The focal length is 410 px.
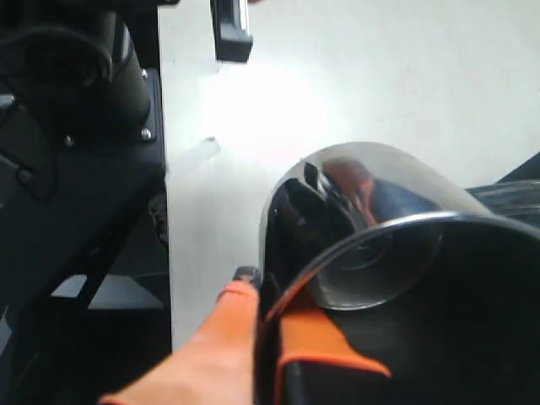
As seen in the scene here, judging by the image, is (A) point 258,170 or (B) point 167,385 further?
(A) point 258,170

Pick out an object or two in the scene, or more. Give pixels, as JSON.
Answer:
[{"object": "steel mug", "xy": [371, 211]}]

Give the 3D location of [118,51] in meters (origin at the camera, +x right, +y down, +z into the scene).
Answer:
(-0.110, -0.098, 0.307)

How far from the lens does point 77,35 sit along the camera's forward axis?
263 millimetres

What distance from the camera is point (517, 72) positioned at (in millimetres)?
510

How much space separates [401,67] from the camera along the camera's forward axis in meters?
0.487

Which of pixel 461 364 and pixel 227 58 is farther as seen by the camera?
pixel 227 58

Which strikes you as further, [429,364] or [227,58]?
[227,58]

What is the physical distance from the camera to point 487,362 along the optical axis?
0.420 feet

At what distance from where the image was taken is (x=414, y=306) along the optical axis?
15.0 cm

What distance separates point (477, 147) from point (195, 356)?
0.463 metres

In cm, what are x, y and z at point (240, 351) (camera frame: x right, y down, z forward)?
(-0.5, 2.9, 7.4)

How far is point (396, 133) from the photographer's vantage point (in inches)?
17.76

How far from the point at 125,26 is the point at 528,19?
51.4cm

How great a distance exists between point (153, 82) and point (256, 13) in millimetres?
164

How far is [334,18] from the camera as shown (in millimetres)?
505

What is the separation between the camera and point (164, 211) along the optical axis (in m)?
0.393

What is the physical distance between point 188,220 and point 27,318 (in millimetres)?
193
